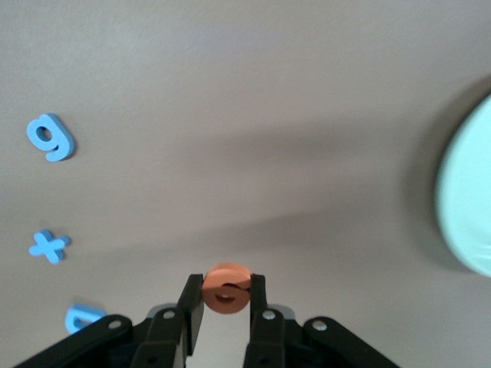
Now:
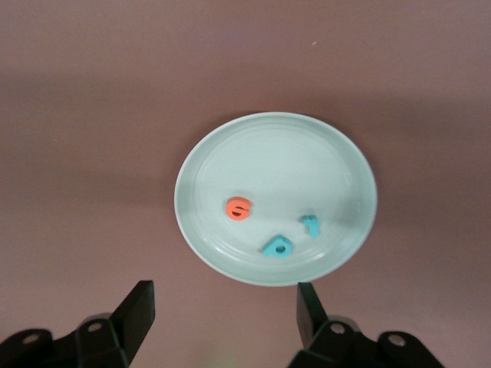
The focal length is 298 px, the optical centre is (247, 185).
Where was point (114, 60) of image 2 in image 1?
[359, 41]
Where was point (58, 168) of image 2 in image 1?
[275, 195]
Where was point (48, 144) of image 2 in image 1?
[266, 166]
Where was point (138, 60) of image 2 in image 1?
[386, 35]
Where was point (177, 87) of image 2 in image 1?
[428, 58]
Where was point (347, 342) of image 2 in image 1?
on the gripper
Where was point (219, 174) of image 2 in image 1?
[471, 153]
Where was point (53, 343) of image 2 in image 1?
on the gripper
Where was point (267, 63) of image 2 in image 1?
out of view
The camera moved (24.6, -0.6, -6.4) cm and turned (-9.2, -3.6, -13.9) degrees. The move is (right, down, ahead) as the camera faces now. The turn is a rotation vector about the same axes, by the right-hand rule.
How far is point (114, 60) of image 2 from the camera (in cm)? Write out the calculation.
Match in image 1: (359, 41)
Lens distortion: small
With the camera's turn undone = (359, 41) rotated by (9.2, 3.6, 13.9) degrees = (434, 10)
Disparity in x = 434 - 114 = 320 px
Pixels from centre = 434 - 247 = 187 px
Depth = (focal length * move right - pixels from centre * move ahead) / disparity = (298 * 24.6 - 187 * (-6.4)) / 320 = (7330.8 - (-1196.8)) / 320 = 8527.6 / 320 = 26.6 cm
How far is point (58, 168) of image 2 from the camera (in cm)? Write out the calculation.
Match in image 1: (275, 195)
Lens distortion: small
With the camera's turn undone = (275, 195) rotated by (9.2, 3.6, 13.9) degrees = (297, 156)
Disparity in x = 297 - 58 = 239 px
Pixels from centre = 297 - 247 = 50 px
Depth = (focal length * move right - pixels from centre * move ahead) / disparity = (298 * 24.6 - 50 * (-6.4)) / 239 = (7330.8 - (-320)) / 239 = 7650.8 / 239 = 32.0 cm
